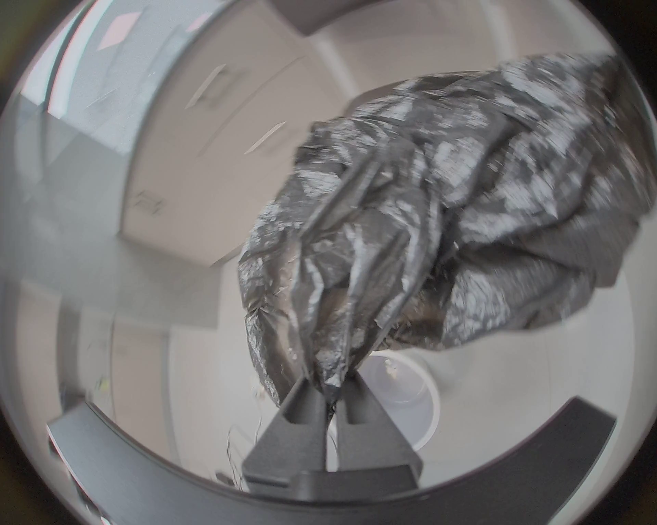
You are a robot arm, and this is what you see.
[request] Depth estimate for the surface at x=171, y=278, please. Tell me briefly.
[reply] It's roughly 884 mm from the lens.
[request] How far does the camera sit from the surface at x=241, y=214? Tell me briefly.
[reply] Somewhere near 746 mm.
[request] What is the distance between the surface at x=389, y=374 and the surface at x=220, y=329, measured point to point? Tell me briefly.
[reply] They're about 1063 mm apart.
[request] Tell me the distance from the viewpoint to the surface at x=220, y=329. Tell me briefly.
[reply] I'd estimate 1024 mm.
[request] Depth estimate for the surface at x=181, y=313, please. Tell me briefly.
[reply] Its depth is about 876 mm.
